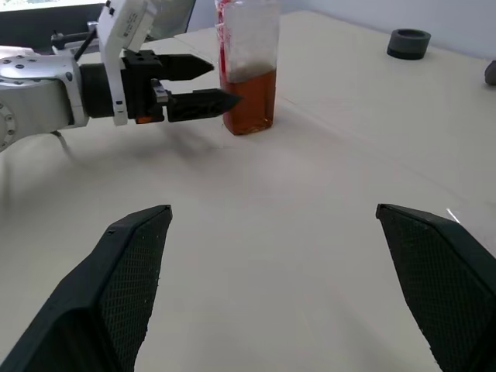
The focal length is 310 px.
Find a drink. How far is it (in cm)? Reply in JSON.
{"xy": [252, 116], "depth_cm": 34.6}
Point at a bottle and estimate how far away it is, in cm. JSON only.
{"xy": [249, 22], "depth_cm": 29.0}
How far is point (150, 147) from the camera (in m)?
0.337
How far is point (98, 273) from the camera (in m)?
0.062
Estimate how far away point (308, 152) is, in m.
0.330
